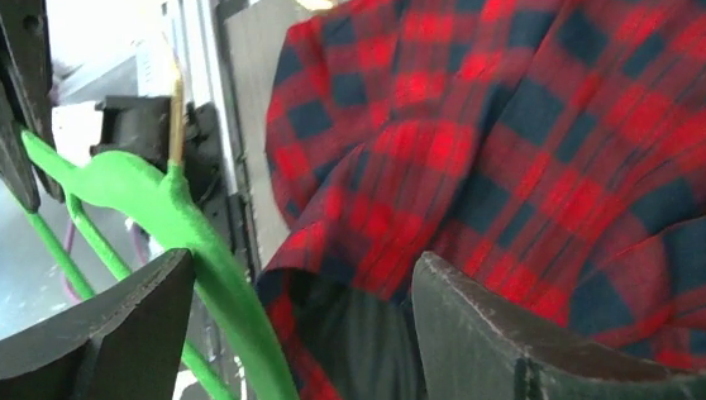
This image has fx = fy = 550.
Judging by depth only, is the spot at pixel (348, 258) nearer to the viewer than the spot at pixel (128, 252)? Yes or no?
Answer:
Yes.
Find the depth of the spot at pixel (372, 274). Use centimetres. Round it.
Answer:
42
Compare the depth of the spot at pixel (158, 6) and the spot at pixel (645, 199); which is closer to the camera?
Answer:
spot at pixel (645, 199)
Depth comparison between the spot at pixel (586, 313) and the spot at pixel (24, 268): which is farther?
Answer:
spot at pixel (24, 268)
The spot at pixel (348, 258) and the spot at pixel (372, 274): distance? Use centimetres. Round it.
Answer:
3
